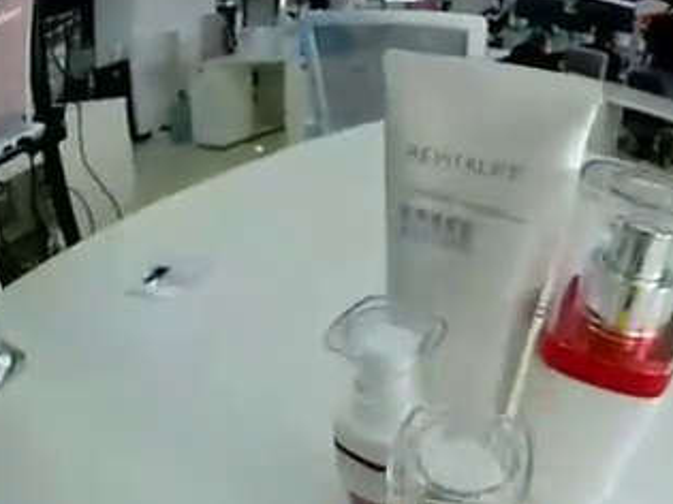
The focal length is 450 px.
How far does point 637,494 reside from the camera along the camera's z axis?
167 millimetres

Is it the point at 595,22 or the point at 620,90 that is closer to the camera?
the point at 620,90

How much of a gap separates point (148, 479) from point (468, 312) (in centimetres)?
19.4

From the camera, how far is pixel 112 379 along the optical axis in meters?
0.278

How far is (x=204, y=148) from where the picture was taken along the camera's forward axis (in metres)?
3.663

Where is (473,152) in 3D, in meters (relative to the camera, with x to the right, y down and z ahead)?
(0.033, -0.026, 0.108)

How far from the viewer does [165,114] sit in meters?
4.155

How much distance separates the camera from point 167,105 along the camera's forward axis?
4127 millimetres

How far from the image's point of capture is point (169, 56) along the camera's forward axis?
12.893 ft

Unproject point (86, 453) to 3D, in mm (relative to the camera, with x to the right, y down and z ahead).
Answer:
(-156, 108, 221)

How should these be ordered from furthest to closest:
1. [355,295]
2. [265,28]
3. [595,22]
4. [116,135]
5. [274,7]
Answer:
1. [274,7]
2. [595,22]
3. [265,28]
4. [116,135]
5. [355,295]

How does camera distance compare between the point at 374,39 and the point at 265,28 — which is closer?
the point at 374,39

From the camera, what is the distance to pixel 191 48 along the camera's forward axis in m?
3.560

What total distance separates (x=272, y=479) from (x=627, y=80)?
375.6 cm

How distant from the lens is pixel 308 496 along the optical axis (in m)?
0.195

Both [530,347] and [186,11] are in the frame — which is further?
[186,11]

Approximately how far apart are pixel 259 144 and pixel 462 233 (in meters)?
3.654

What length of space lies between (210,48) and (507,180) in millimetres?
4071

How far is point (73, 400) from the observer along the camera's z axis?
0.855ft

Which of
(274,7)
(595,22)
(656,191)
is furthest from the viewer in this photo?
(274,7)

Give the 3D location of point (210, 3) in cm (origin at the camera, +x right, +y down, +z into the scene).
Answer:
(-140.4, -252.4, 398.9)

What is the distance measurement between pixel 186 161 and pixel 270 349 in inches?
133.76

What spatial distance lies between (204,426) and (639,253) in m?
0.233
